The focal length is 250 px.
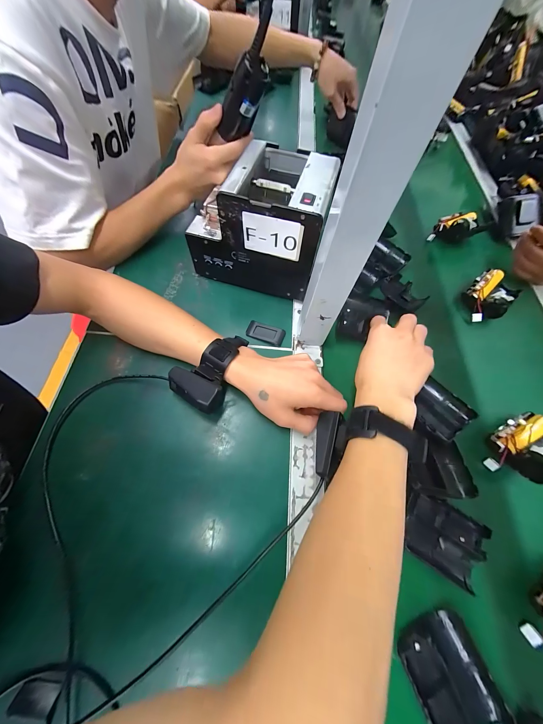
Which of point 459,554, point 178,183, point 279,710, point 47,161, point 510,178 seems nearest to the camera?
point 279,710

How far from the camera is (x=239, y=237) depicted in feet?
1.046

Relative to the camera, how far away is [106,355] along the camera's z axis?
1.116 feet

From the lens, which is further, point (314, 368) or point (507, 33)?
point (507, 33)

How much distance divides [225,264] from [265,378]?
0.192m

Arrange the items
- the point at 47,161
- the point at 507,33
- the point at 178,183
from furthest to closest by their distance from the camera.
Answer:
the point at 507,33
the point at 178,183
the point at 47,161

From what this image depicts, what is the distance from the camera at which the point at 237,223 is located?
0.987 ft

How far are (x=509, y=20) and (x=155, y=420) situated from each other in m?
1.354

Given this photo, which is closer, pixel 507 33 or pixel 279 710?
pixel 279 710

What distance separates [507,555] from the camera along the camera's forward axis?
29.0 centimetres

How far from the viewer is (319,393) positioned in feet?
0.906

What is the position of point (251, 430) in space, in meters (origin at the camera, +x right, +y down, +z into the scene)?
(-0.027, 0.089, 0.320)

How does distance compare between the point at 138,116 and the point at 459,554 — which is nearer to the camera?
the point at 459,554

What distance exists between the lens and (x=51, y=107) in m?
0.268

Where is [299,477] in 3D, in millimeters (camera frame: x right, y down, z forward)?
(34, 136, 290)

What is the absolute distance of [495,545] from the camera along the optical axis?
30.2cm

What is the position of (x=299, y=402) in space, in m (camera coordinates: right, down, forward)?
(0.031, 0.046, 0.280)

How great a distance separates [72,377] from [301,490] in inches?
12.65

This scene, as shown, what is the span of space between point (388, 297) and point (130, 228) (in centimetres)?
43.8

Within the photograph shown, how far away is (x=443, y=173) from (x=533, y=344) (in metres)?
0.596

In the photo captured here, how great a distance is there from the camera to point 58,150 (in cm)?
28.9

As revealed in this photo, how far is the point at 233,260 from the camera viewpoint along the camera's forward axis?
0.354m

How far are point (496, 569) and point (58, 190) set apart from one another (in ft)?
2.277
